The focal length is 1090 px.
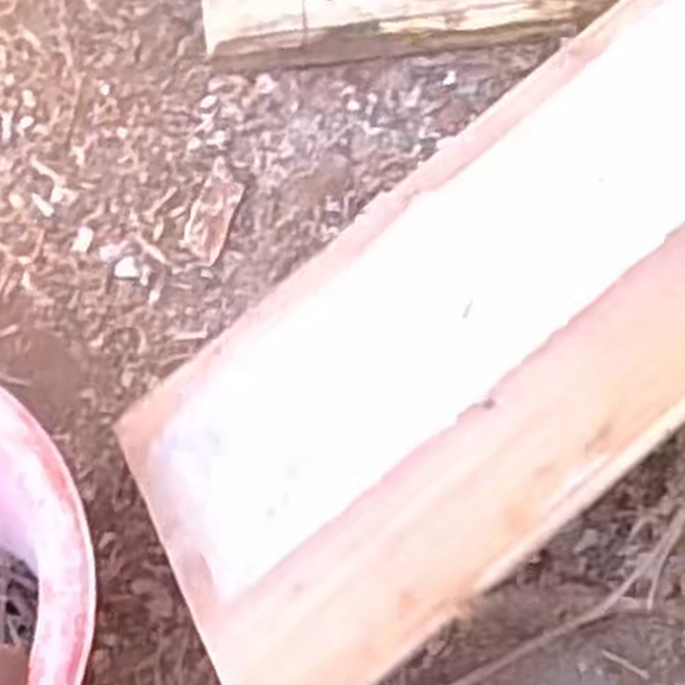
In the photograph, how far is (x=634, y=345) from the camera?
1.496 feet

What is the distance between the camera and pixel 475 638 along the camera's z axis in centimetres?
61.6

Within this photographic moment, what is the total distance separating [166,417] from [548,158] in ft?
0.867

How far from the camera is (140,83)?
765 mm

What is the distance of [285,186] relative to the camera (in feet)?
2.417

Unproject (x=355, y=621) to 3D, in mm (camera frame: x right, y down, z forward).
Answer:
(5, 109, 425)

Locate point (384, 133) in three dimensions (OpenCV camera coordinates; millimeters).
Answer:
(29, -144, 747)

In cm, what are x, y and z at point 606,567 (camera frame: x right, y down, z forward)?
(15.2, 12.9, 62.3)

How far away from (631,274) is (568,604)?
22.3cm

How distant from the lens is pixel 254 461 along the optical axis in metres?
0.548

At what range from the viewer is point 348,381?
0.553 m

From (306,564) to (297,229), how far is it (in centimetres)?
31.1

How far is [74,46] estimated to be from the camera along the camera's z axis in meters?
0.773

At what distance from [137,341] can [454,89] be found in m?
0.277

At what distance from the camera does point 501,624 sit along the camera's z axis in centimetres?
61.8

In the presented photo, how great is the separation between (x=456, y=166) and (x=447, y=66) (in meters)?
0.127

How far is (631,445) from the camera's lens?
0.417m
